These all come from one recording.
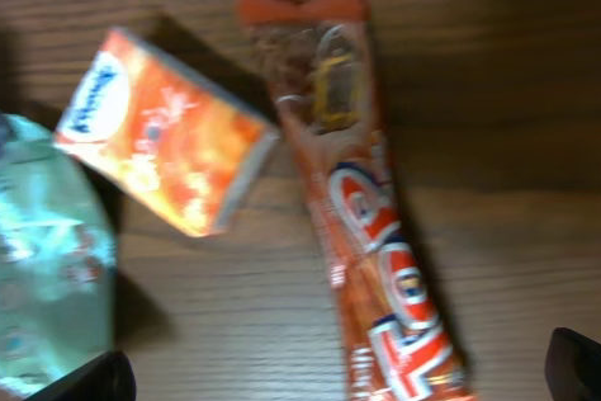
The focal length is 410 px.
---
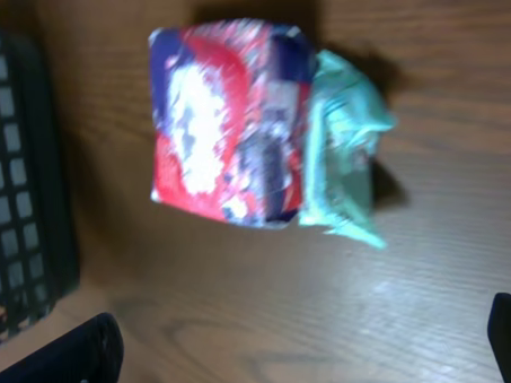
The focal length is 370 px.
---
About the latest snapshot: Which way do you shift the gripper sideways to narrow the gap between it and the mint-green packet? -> right
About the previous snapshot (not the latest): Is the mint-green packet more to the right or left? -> left
